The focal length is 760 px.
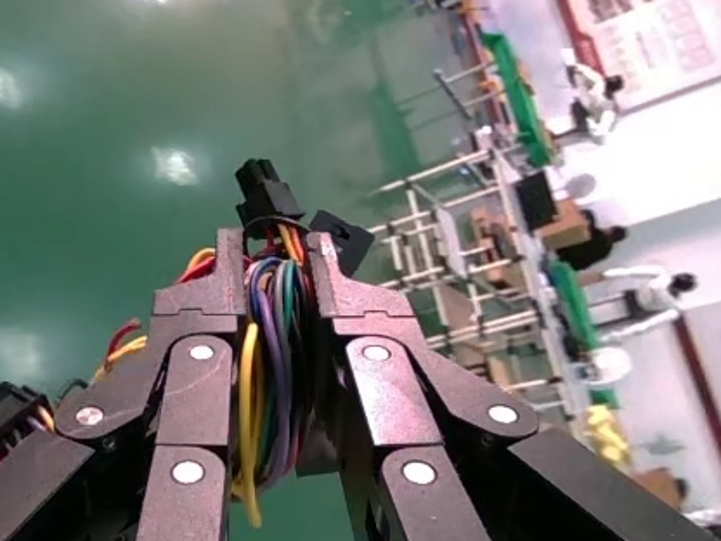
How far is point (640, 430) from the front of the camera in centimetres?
577.3

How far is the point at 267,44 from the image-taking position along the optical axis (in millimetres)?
3370

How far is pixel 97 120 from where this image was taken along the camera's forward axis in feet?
6.94

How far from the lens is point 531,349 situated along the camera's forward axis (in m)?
3.76

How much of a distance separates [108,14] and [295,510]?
1729mm

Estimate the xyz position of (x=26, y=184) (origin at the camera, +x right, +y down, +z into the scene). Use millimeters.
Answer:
(-835, -215, 1784)

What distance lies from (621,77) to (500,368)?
3064 mm

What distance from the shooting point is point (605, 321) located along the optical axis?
17.708ft

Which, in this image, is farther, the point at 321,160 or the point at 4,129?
the point at 321,160

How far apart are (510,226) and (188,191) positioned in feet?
6.11

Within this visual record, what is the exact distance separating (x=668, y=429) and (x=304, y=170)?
12.150ft

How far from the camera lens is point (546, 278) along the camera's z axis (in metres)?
4.08

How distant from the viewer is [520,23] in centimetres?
596.4

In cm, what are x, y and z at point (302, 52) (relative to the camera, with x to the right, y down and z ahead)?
(-29.3, -107.5, 371.7)

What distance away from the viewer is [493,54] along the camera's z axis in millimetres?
5464

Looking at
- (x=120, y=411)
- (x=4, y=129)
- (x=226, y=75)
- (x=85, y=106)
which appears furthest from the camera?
(x=226, y=75)

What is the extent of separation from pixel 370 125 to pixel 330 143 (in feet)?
2.17

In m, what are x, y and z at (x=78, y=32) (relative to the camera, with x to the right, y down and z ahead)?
(-0.841, -0.717, 2.144)

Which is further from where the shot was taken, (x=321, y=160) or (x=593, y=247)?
(x=593, y=247)

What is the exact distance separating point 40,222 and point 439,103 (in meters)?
4.28

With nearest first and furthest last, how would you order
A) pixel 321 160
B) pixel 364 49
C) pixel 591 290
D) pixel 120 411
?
pixel 120 411 < pixel 321 160 < pixel 364 49 < pixel 591 290

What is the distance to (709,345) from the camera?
571.0 cm

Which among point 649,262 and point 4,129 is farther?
point 649,262
